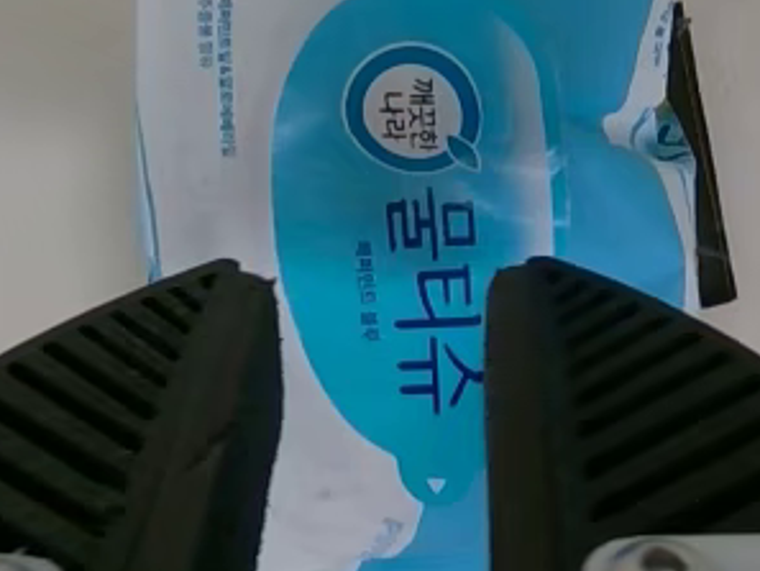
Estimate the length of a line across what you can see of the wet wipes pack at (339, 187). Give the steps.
Actual size ≈ 8.2 cm
Endpoints: (139, 192), (697, 179)
Size in pixels = √((697 − 139)² + (192 − 179)²) = 558 px
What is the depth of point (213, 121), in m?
0.14
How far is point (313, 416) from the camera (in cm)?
14.3
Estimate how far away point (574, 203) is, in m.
0.14
